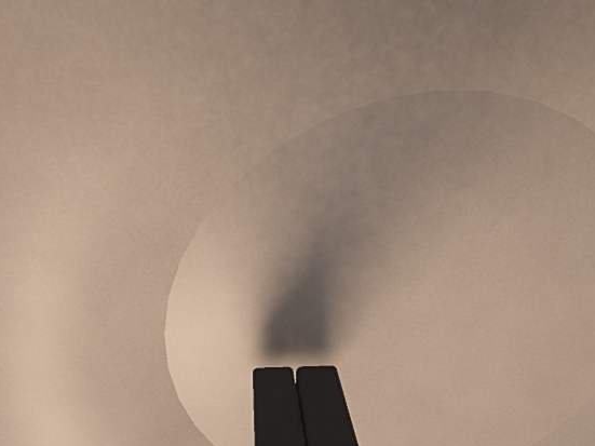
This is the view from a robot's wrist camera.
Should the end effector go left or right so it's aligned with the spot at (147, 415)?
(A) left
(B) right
(A)

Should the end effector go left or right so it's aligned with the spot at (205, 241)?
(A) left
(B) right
(A)

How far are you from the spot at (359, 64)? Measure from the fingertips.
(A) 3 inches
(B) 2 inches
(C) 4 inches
(A)

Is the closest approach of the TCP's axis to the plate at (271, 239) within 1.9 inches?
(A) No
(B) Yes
(B)

